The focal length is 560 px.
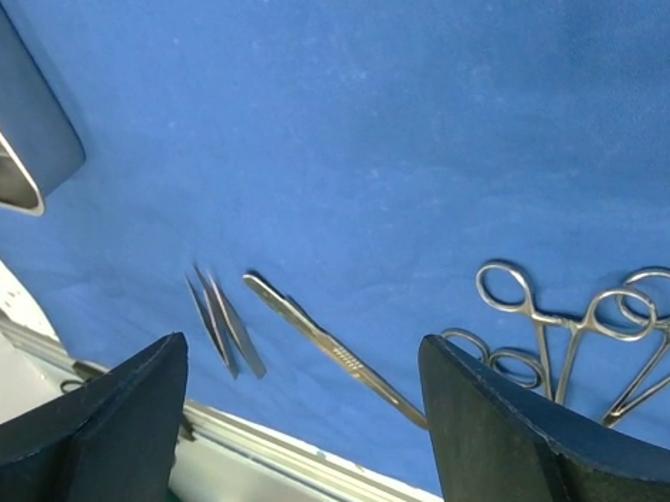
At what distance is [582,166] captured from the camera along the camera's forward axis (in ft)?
0.640

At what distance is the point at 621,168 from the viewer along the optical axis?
0.189 meters

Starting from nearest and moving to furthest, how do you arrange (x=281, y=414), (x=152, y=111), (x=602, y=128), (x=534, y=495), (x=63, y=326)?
1. (x=534, y=495)
2. (x=602, y=128)
3. (x=152, y=111)
4. (x=281, y=414)
5. (x=63, y=326)

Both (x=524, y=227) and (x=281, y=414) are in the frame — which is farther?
(x=281, y=414)

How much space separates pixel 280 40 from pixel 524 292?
145 millimetres

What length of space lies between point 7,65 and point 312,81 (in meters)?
0.182

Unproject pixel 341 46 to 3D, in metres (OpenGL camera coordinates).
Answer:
(0.002, 0.076, -0.209)

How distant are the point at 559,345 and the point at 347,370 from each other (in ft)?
0.481

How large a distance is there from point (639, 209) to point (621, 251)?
21mm

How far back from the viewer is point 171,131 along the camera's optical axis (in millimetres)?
290

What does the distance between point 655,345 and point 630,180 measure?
80 mm

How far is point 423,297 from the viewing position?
0.919ft

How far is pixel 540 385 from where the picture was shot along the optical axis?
0.273 meters

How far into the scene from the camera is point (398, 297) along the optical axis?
290 millimetres

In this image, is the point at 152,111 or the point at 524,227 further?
the point at 152,111

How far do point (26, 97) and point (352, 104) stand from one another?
201 millimetres

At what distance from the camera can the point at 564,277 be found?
0.230 m

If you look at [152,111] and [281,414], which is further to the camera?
[281,414]

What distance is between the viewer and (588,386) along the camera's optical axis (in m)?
0.263

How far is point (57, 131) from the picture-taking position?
0.329m

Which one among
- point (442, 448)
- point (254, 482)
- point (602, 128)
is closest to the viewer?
point (442, 448)

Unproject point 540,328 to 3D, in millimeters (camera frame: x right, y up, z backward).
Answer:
(91, -35, -252)

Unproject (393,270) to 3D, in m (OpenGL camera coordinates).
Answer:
(0.029, -0.010, -0.278)
